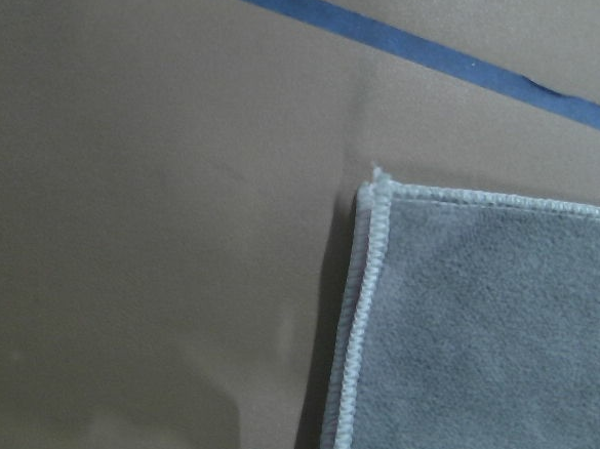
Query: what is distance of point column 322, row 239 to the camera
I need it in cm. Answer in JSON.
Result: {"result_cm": 17.0}
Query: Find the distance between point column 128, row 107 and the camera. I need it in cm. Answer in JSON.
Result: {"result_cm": 15.8}
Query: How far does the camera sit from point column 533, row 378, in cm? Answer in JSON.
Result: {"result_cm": 18.4}
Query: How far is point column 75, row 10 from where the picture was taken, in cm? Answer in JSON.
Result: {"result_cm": 15.5}
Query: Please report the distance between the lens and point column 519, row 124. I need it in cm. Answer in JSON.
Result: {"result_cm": 18.6}
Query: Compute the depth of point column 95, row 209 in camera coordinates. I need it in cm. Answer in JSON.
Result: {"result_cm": 15.5}
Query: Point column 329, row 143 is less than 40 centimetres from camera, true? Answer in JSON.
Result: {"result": true}
